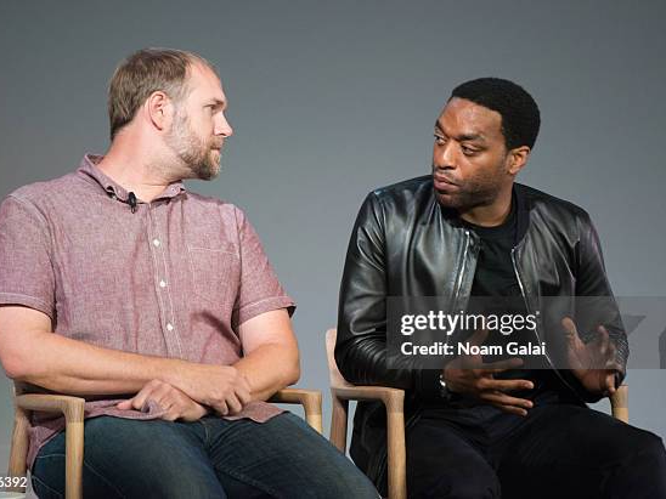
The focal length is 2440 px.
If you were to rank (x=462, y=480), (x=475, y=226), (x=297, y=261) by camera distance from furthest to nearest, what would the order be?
(x=297, y=261) → (x=475, y=226) → (x=462, y=480)

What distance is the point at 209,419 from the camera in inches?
230

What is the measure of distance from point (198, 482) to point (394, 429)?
44.5 inches

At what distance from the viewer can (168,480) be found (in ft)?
16.9

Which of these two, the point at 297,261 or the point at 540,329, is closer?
the point at 540,329

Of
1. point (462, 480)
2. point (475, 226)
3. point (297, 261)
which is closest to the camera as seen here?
point (462, 480)

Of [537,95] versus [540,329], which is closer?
[540,329]

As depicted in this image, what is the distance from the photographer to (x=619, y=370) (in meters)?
6.81

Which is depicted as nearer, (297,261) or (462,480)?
(462,480)

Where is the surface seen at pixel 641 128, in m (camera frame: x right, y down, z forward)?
(1.23, -0.49, 9.75)

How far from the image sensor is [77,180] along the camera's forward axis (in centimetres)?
611

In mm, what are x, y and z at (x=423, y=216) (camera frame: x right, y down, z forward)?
(262, -95, 7064)

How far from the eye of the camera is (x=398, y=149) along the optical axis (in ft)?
31.1

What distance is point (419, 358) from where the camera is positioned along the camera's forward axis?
674 cm

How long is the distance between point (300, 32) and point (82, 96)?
913mm

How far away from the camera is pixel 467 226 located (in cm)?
708

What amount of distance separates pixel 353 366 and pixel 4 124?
2.90 meters

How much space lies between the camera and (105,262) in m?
5.88

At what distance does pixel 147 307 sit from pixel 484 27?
394cm

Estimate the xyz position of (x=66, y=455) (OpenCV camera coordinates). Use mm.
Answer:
(-591, 458, 5395)

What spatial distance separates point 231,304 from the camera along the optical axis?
625cm

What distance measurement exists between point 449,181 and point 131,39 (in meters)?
2.63

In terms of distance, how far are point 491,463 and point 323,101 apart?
3.20 metres
